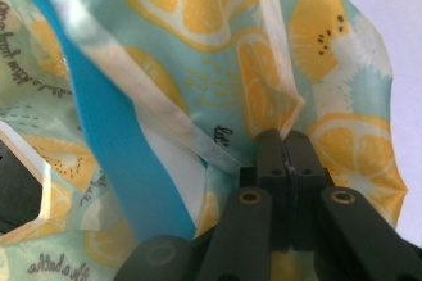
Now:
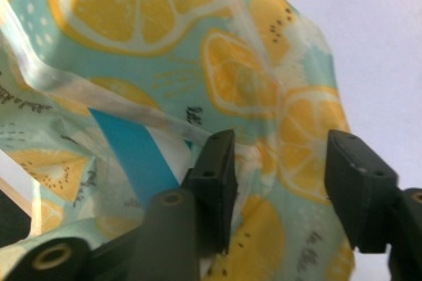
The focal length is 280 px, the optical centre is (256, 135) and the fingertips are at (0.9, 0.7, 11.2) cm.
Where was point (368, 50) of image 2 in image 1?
[418, 54]
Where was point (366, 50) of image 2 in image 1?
[415, 53]
